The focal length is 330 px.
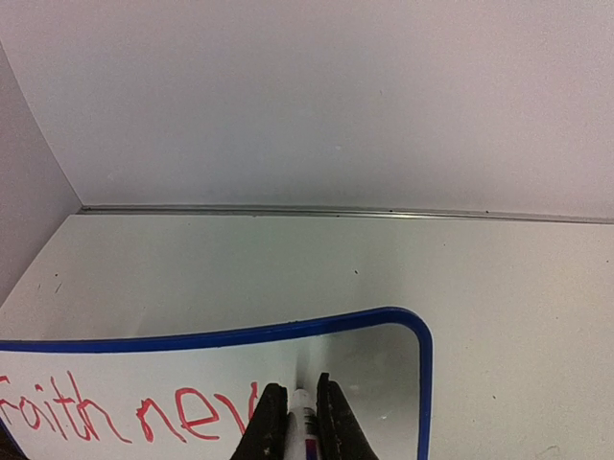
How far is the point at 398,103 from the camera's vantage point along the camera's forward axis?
37.5cm

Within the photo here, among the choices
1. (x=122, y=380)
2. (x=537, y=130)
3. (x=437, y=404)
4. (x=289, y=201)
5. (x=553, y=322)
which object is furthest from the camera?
(x=289, y=201)

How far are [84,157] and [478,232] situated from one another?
2.371 ft

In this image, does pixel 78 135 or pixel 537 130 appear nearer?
pixel 537 130

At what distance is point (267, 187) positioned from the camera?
1.712 ft

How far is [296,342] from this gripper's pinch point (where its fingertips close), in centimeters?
3.8

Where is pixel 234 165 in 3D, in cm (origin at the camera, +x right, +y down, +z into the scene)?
(-10.1, -10.4, 50.4)

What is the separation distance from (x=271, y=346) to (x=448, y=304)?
277mm

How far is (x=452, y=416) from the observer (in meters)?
0.250

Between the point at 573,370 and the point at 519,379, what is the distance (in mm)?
68

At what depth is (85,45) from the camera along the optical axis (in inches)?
15.46

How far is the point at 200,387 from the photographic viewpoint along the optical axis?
13.5 centimetres

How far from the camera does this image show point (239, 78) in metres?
0.398

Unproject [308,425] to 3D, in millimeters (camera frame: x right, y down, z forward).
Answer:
(2, 50, 76)

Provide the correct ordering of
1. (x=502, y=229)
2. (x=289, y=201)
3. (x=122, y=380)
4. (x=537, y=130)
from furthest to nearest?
1. (x=289, y=201)
2. (x=502, y=229)
3. (x=537, y=130)
4. (x=122, y=380)

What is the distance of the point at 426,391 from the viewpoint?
13.7 centimetres

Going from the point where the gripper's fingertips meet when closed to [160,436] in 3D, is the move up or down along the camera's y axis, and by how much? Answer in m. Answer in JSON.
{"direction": "down", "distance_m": 0.058}

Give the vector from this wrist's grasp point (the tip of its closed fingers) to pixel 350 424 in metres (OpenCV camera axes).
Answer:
(0.010, -0.005, -0.025)

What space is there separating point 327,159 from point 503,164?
0.818 ft

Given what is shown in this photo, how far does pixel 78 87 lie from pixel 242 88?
32.2 centimetres

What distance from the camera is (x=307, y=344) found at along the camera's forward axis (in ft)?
0.430

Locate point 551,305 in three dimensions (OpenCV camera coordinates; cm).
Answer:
(29.5, 8.6, 30.3)

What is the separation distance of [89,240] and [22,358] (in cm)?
48.7

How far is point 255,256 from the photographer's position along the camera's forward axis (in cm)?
44.9

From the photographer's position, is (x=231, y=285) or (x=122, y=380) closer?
(x=122, y=380)

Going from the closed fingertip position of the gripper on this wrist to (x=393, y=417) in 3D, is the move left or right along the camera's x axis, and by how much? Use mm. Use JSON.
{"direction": "right", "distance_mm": 44}

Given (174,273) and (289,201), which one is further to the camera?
(289,201)
